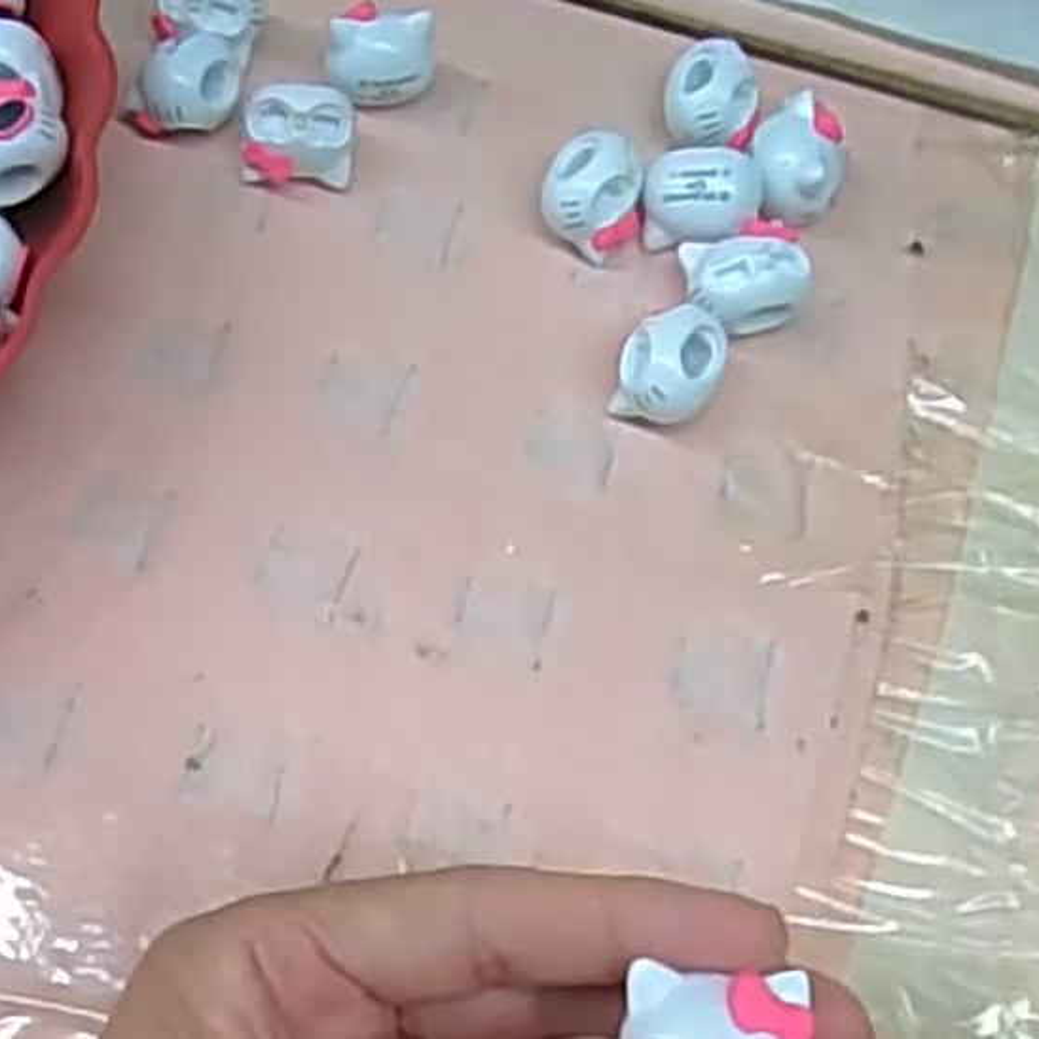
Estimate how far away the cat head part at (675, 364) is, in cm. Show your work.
Edge pixels: (676, 305), (675, 425)
Real size ≈ 2.6 cm
Size in the image = √((676 - 675)² + (425 - 305)²) = 120 px
Focal length ≈ 1430 px
Distance = focal length × real size / size in the image = 1430 × 2.6 / 120 = 31.0 cm
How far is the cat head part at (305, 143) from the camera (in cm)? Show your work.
Edge pixels: (241, 133), (356, 133)
Real size ≈ 2.6 cm
Size in the image = 356 - 241 = 115 px
Distance = focal length × real size / size in the image = 1430 × 2.6 / 115 = 32.3 cm
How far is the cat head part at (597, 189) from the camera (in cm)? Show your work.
Edge pixels: (597, 130), (597, 266)
Real size ≈ 3.1 cm
Size in the image = 266 - 130 = 136 px
Distance = focal length × real size / size in the image = 1430 × 3.1 / 136 = 32.6 cm
